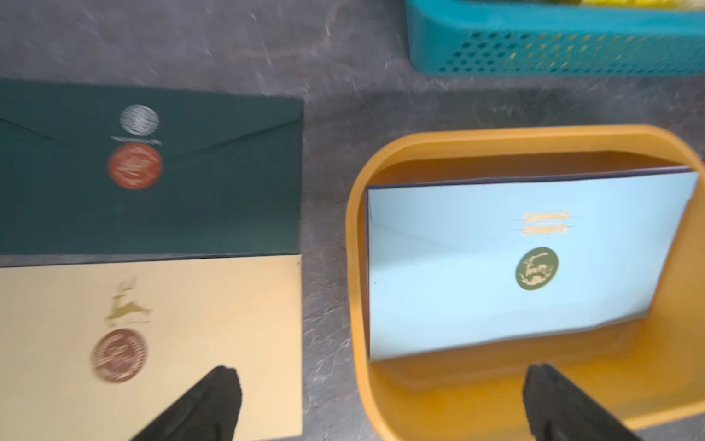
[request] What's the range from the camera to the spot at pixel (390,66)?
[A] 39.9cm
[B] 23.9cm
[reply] [B]
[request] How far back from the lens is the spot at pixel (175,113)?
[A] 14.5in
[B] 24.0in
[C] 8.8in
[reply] [C]
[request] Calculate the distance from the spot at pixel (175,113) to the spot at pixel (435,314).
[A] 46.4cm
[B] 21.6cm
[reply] [B]
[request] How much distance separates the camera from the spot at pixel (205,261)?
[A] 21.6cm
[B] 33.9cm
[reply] [A]
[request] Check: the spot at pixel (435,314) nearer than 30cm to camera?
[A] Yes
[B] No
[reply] [A]
